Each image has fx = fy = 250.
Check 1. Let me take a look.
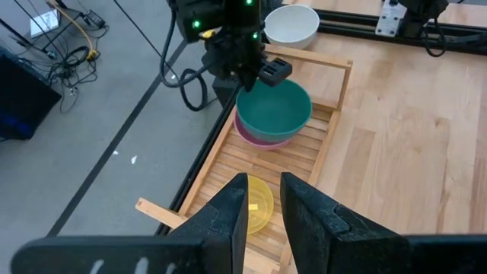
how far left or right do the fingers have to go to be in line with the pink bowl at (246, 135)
0.9 cm to the left
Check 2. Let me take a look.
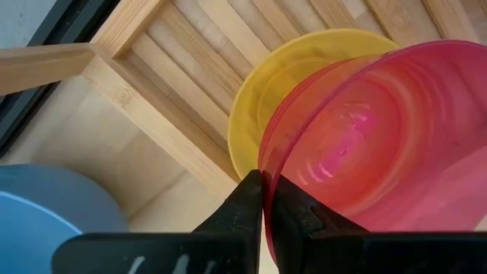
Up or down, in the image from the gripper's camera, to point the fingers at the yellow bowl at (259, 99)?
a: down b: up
b: up
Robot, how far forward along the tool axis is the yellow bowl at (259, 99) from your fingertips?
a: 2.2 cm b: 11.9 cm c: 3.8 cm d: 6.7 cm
d: 6.7 cm
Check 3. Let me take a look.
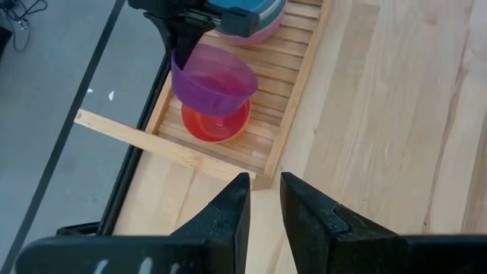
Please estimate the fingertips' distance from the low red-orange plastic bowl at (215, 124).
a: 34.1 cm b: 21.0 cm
a: 34.1 cm
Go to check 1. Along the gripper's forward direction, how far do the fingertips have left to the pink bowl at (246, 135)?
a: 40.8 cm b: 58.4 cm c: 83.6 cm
a: 40.8 cm
